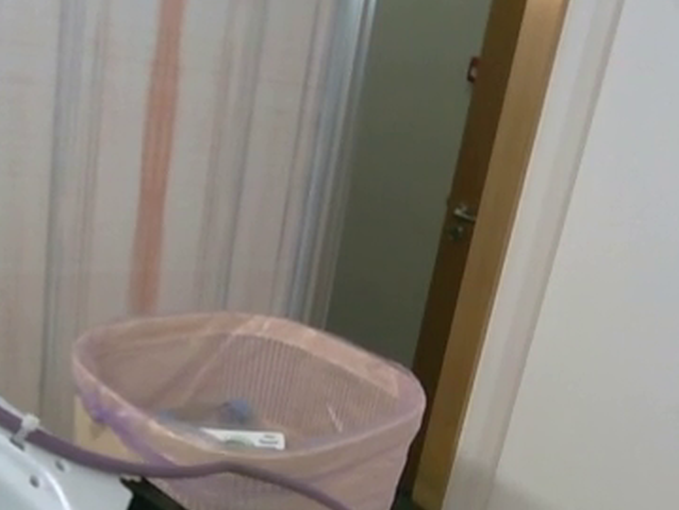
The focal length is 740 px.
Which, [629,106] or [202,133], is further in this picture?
[202,133]

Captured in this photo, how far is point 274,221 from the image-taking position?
991 mm

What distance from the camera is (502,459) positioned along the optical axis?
35.58 inches

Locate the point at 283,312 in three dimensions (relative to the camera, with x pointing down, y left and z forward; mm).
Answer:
(81, 79, 1038)

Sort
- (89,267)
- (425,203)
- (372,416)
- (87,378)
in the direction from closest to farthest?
1. (87,378)
2. (372,416)
3. (89,267)
4. (425,203)

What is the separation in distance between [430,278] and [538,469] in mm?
1775

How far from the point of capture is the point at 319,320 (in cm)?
105.0

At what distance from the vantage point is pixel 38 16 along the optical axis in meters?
0.74

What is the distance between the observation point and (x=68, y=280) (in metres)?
0.83

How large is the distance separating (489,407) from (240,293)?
35.2 centimetres

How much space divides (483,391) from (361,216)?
2.05 m

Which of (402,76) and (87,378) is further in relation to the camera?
(402,76)

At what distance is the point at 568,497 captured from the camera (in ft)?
2.72

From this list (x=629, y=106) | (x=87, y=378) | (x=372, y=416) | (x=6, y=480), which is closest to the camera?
(x=6, y=480)

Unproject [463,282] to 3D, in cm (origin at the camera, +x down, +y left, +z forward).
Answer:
(3.6, -15.5, 95.2)

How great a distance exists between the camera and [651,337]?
2.488ft

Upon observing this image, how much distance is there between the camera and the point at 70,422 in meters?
0.88

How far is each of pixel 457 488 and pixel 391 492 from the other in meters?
0.41

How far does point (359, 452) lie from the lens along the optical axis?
20.14 inches

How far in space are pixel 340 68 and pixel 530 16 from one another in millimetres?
237

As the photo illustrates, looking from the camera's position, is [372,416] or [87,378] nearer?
[87,378]

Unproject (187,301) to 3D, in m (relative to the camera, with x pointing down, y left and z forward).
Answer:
(0.059, 0.194, 0.940)

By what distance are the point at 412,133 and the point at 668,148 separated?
6.591 ft
